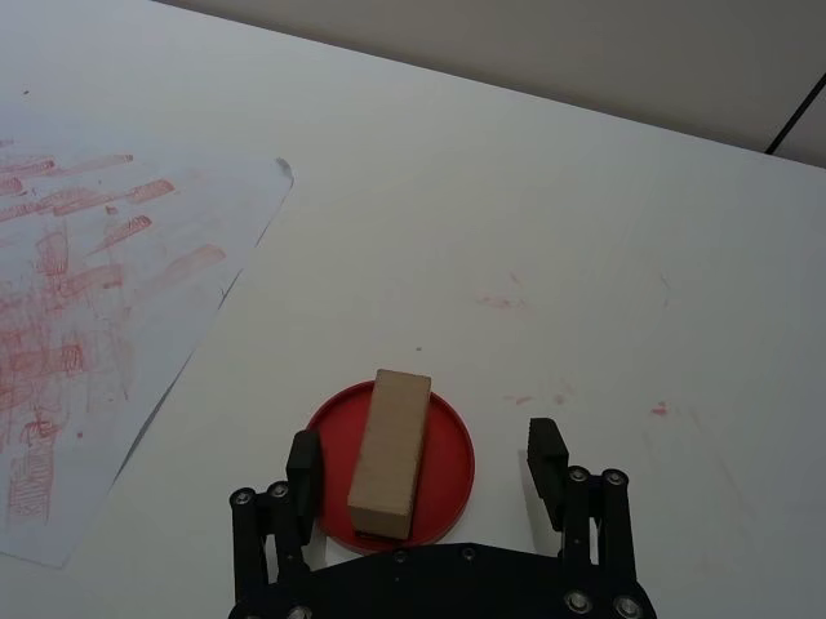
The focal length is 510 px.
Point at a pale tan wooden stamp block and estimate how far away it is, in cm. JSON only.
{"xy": [390, 451], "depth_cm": 16.2}
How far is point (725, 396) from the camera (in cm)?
21.6
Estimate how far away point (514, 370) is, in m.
0.218
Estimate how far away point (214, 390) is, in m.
0.206
